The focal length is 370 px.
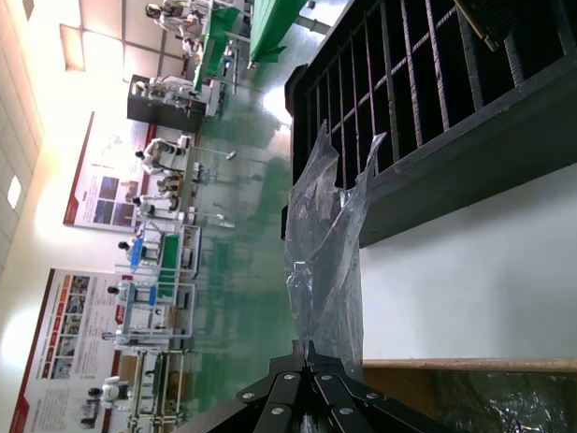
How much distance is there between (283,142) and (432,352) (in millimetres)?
3192

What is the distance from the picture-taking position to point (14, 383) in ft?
20.040

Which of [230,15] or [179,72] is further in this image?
[179,72]

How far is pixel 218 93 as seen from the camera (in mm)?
6391

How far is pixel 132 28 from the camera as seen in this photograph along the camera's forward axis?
24.998ft

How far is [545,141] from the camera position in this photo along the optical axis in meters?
0.340

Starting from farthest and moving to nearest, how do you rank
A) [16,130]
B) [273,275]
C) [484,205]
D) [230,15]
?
[16,130] > [230,15] > [273,275] > [484,205]

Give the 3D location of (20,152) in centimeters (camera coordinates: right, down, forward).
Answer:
(-470.5, -111.5, 637.7)

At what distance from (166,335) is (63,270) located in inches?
97.07

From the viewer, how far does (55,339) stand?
21.375ft

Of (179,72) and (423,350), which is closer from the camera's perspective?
(423,350)

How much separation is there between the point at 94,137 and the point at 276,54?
7.203m

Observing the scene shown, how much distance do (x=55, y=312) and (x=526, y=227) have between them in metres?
7.877

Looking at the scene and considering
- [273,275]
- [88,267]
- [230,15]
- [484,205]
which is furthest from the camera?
[88,267]

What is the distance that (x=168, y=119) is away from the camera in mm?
7917

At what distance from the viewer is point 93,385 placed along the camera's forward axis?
6550mm

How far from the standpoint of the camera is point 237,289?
4.232 m

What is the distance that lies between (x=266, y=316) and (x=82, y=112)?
7.003 metres

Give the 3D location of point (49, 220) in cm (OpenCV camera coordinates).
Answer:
(-460.6, 7.2, 700.6)

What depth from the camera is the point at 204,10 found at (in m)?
5.504

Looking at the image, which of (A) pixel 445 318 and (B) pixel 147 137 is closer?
(A) pixel 445 318

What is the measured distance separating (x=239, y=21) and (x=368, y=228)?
234.08 inches

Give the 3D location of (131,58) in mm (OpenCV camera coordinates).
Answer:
(-3528, -3549, 8197)
